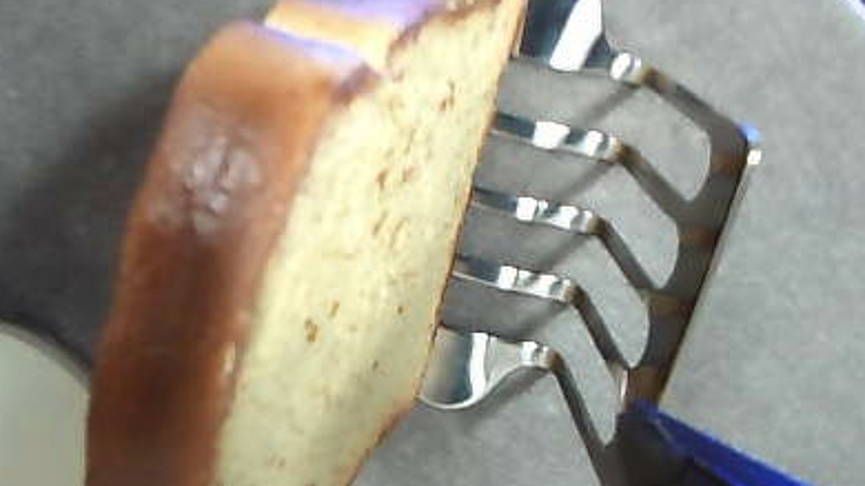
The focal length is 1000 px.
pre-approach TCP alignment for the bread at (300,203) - Right by 0 centimeters and up by 3 centimeters
